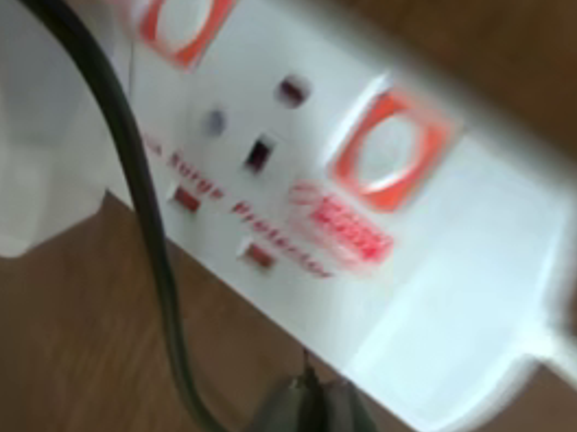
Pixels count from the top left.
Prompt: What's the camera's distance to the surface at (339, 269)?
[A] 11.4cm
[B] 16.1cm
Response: B

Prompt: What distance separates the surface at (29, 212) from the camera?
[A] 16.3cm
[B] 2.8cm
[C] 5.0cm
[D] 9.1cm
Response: A

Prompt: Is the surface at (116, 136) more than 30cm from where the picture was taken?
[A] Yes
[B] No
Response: B

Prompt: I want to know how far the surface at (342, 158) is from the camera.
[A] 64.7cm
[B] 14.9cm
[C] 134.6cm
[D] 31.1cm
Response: B

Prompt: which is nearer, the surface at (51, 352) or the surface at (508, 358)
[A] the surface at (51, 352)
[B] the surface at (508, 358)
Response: B

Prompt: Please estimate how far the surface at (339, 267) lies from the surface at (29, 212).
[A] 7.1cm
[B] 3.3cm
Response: A

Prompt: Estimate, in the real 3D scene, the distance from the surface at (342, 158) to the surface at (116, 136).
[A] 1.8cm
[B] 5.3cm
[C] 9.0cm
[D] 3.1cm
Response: B

